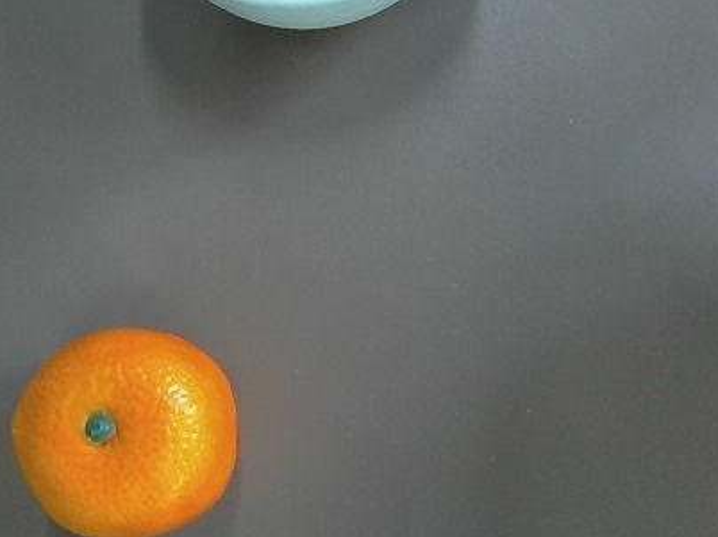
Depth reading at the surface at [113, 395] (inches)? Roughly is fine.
10 inches from the camera.
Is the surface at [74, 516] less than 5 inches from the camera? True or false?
false
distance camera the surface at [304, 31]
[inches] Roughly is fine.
13 inches from the camera.
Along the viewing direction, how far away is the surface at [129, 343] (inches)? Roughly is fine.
About 10 inches.
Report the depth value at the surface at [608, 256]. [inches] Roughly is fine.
Its depth is about 12 inches.
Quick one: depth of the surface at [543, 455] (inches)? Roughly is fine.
12 inches from the camera.
